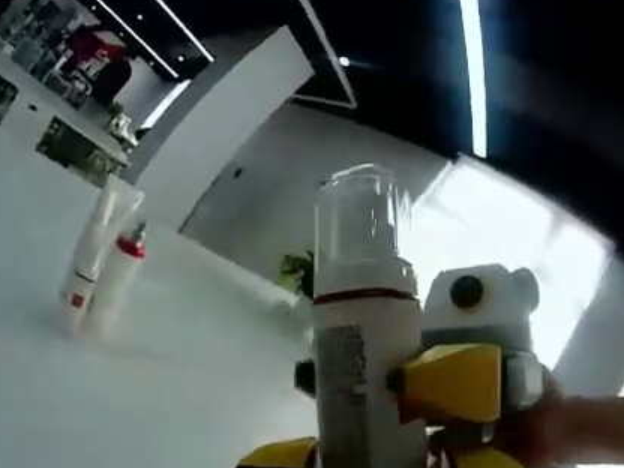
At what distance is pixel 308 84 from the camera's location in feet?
11.942

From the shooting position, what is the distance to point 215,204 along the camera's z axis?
3.575 metres

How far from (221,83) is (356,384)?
2901 millimetres

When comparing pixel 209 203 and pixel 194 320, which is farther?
pixel 209 203

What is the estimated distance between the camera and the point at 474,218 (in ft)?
7.987

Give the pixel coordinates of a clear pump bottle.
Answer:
[368, 387]

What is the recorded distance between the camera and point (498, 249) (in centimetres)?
224.7

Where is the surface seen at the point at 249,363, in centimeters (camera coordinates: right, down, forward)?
(-13.6, 25.6, 60.5)

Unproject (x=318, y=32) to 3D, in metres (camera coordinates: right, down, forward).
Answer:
(-0.060, -1.914, 2.570)

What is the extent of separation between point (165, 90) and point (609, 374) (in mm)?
7486

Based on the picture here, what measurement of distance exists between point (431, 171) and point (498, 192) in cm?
64.9

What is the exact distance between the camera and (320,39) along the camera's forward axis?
2.686 m

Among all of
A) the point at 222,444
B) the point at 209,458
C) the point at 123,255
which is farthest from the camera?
the point at 123,255

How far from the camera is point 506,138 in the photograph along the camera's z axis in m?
2.310

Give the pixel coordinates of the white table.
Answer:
(29, 417)

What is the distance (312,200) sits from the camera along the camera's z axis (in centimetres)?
308.6

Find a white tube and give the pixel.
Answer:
[96, 240]

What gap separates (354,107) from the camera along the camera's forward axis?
3.391 meters

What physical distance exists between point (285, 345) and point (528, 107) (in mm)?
2349

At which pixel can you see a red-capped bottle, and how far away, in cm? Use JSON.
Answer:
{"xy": [122, 278], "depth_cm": 35.1}

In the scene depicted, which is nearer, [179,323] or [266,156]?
[179,323]
